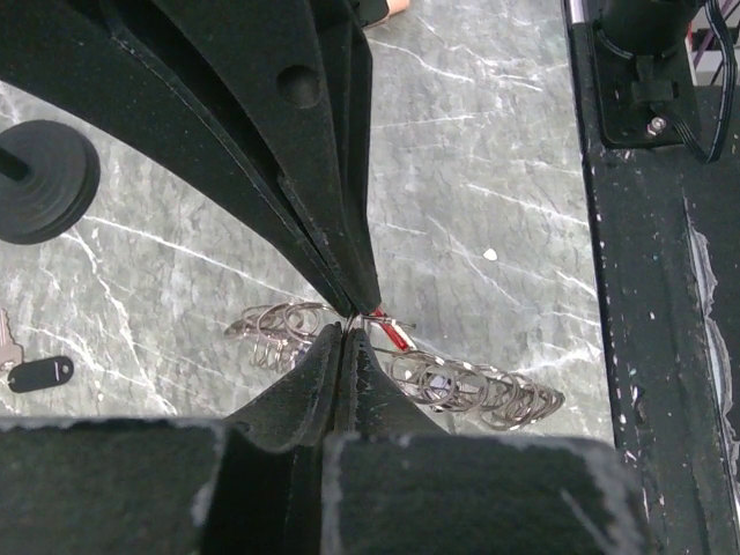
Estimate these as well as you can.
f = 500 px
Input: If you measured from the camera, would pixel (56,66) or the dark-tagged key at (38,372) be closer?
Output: pixel (56,66)
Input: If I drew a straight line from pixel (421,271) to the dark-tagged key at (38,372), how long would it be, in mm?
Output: 297
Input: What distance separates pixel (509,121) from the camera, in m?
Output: 0.395
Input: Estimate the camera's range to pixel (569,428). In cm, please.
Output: 32.8
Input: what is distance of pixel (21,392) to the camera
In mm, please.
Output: 368
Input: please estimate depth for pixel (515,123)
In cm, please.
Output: 39.4
